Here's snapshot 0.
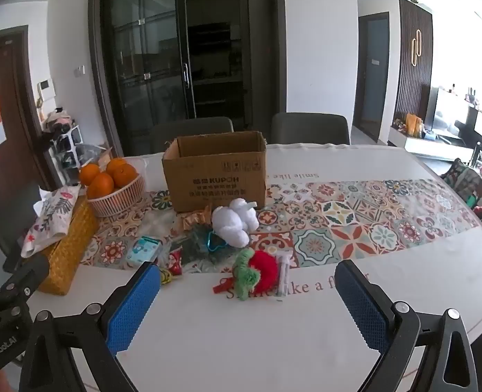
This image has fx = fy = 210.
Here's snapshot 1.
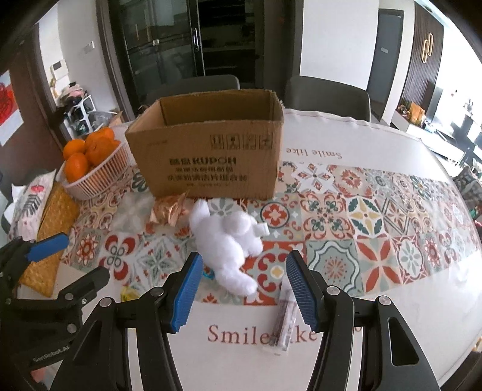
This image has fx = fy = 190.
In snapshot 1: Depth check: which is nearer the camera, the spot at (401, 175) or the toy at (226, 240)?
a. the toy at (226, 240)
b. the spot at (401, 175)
a. the toy at (226, 240)
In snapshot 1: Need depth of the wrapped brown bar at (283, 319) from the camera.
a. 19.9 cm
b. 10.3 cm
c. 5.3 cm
a. 19.9 cm
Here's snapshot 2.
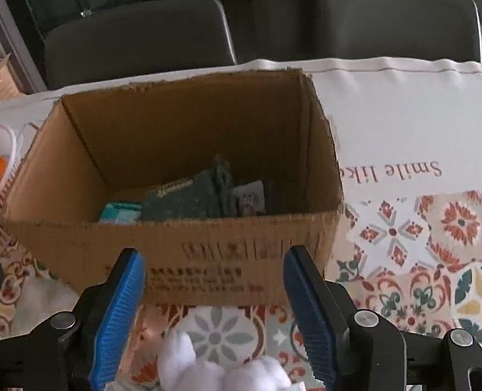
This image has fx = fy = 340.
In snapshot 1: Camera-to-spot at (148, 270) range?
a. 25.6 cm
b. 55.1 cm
a. 25.6 cm
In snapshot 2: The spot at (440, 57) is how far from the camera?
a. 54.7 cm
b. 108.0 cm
a. 54.7 cm
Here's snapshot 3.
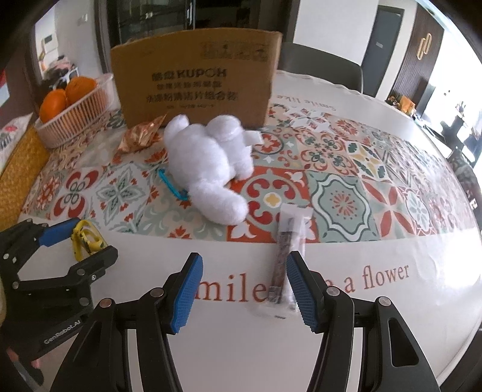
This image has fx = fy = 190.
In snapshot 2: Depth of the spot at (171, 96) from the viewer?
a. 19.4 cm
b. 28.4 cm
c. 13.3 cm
b. 28.4 cm
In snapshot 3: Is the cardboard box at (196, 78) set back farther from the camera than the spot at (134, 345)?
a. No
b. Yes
b. Yes
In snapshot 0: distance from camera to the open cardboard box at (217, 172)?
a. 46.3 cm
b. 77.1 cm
a. 46.3 cm
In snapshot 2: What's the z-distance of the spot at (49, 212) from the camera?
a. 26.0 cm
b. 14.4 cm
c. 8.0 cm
a. 26.0 cm
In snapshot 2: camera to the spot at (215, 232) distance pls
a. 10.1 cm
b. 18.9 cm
b. 18.9 cm
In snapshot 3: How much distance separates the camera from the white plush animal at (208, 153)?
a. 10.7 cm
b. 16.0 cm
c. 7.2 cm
b. 16.0 cm
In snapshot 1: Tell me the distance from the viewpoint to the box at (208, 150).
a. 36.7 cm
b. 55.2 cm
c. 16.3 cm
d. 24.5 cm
d. 24.5 cm
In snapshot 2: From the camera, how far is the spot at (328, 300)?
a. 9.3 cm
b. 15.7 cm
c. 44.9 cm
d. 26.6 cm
a. 9.3 cm
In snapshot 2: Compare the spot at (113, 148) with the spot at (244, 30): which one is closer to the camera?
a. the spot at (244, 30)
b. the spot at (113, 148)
b. the spot at (113, 148)
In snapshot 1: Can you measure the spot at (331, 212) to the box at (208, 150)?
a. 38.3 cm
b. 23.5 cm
b. 23.5 cm
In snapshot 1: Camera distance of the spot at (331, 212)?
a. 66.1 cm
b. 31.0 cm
b. 31.0 cm
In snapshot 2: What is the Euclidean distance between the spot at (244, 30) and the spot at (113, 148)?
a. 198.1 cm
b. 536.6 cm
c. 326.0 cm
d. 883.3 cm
a. 198.1 cm
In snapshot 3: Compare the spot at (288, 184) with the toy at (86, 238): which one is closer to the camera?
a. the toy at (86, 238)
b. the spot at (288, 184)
a. the toy at (86, 238)
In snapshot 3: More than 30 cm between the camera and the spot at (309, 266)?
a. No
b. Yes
a. No
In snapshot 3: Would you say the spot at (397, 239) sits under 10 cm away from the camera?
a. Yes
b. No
b. No
